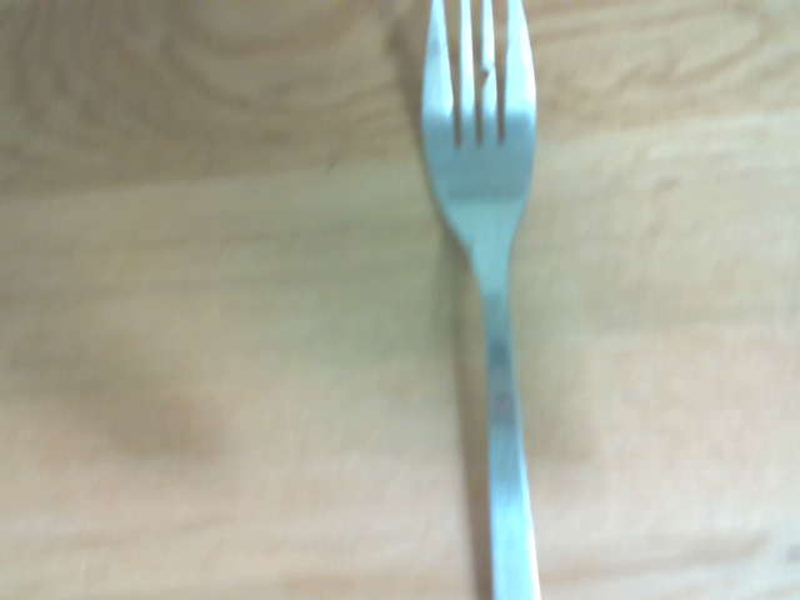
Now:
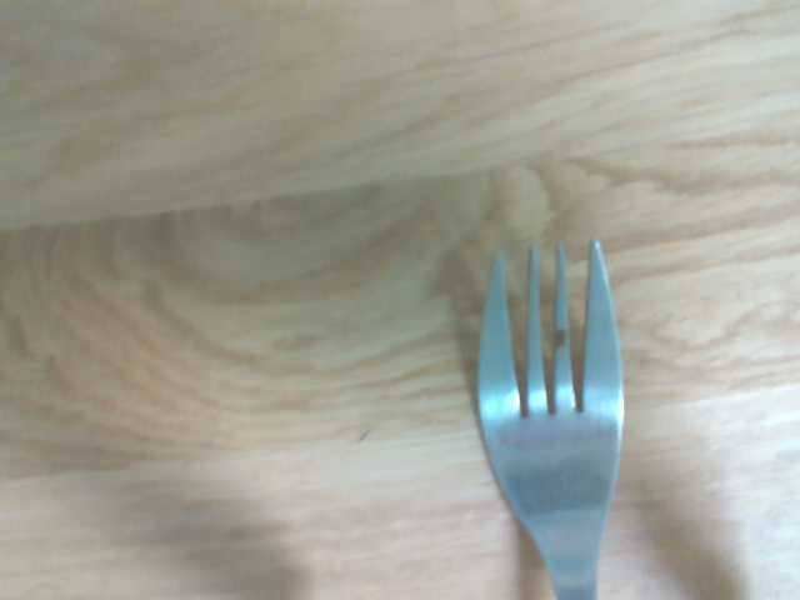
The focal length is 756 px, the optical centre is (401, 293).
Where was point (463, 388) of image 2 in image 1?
[410, 129]
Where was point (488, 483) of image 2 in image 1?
[426, 204]
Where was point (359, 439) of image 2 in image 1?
[329, 168]
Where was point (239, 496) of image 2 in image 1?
[232, 210]
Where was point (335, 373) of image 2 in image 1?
[310, 114]
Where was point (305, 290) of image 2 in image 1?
[288, 47]
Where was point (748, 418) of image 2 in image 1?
[634, 152]
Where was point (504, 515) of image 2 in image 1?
[438, 230]
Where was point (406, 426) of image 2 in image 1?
[365, 157]
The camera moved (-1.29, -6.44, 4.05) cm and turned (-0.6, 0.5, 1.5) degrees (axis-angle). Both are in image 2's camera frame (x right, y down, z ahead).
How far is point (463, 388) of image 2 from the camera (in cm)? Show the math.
In image 1: (410, 129)
Lens distortion: small
With the camera's turn undone = (410, 129) rotated by (0.6, -0.5, -1.5) degrees = (399, 121)
Shift in y = 121 − 388 = -267 px
Pixels from centre = 121 − 293 = -172 px
Depth = (focal length × move down − pixels from centre × move ahead) ÷ shift = (756 × (-6.44) − (-172) × 4.05) ÷ (-267) = (-4868.64 − (-696.6)) ÷ (-267) = -4172.04 ÷ (-267) = 15.6 cm
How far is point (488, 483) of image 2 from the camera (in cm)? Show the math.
In image 1: (426, 204)
Lens distortion: small
With the camera's turn undone = (426, 204) rotated by (0.6, -0.5, -1.5) degrees = (417, 195)
Shift in y = 195 − 483 = -288 px
Pixels from centre = 195 − 293 = -98 px
Depth = (focal length × move down − pixels from centre × move ahead) ÷ shift = (756 × (-6.44) − (-98) × 4.05) ÷ (-288) = (-4868.64 − (-396.9)) ÷ (-288) = -4471.74 ÷ (-288) = 15.5 cm
